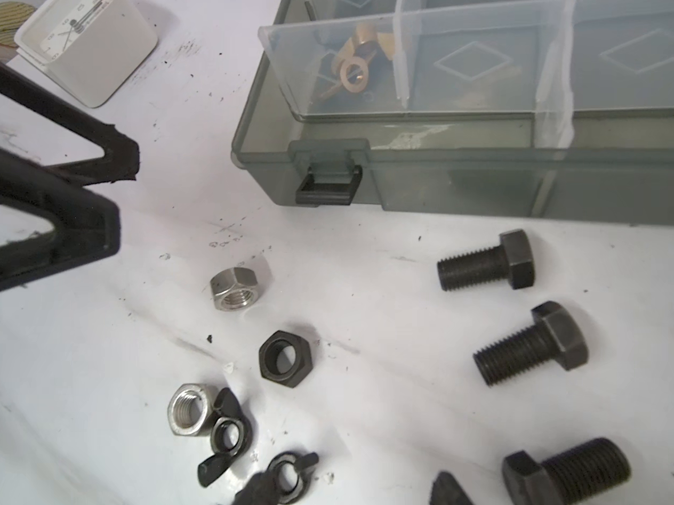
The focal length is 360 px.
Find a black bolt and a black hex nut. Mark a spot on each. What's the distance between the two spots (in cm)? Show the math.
Black bolt: pixel (505, 261), depth: about 15.8 cm
Black hex nut: pixel (281, 339), depth: about 17.8 cm
Offset in the image plane: about 10.8 cm
Depth offset = 17.8 - 15.8 = 2.0 cm
Distance = sqrt(offset in the image plane^2 + depth offset^2) = sqrt(10.8^2 + 2.0^2) = 11.0 cm
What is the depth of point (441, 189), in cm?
16.8
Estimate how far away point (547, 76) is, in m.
0.170
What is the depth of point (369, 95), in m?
0.208
